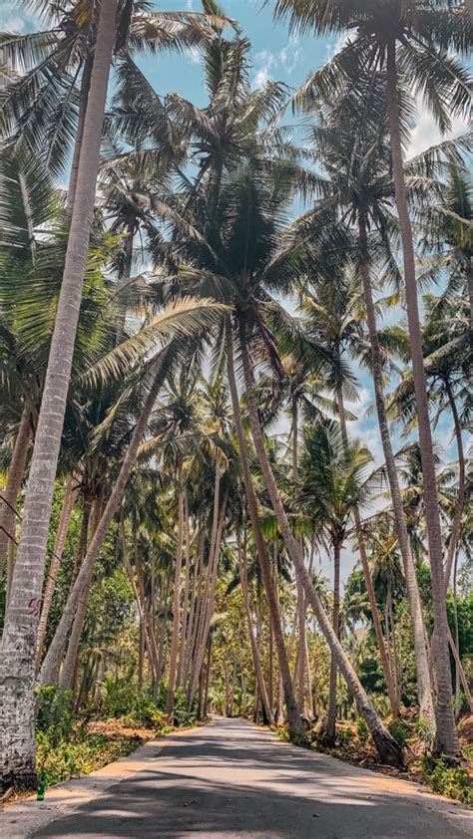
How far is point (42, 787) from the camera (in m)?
5.707
